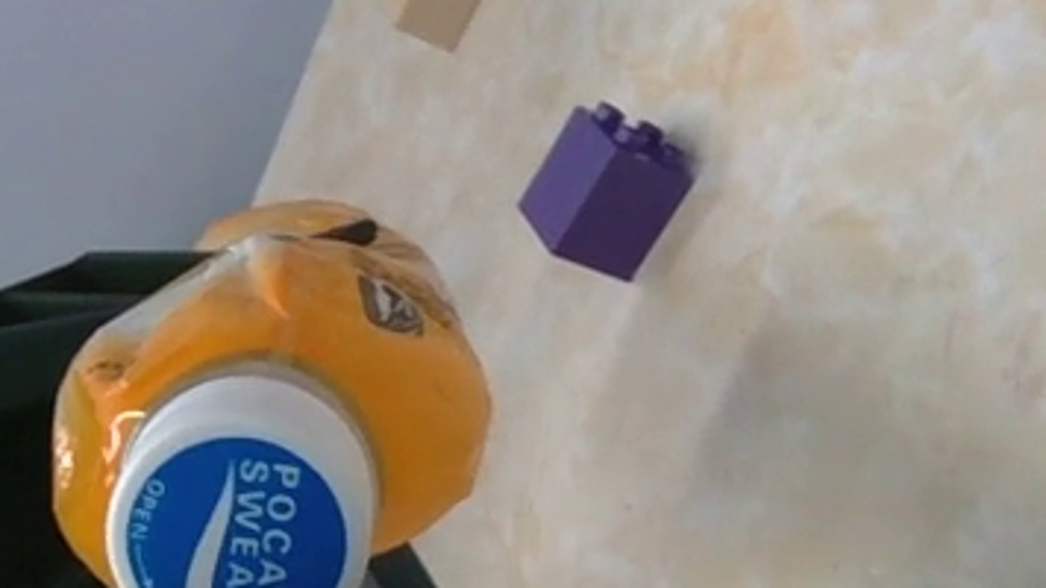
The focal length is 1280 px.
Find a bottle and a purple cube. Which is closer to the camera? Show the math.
Bottle: at (274, 395), depth ≈ 14.8 cm
Purple cube: at (612, 186), depth ≈ 38.1 cm
Depths: 14.8 < 38.1
Closer: bottle
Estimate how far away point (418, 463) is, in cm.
17.9
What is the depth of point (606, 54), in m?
0.446
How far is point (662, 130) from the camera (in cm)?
40.7
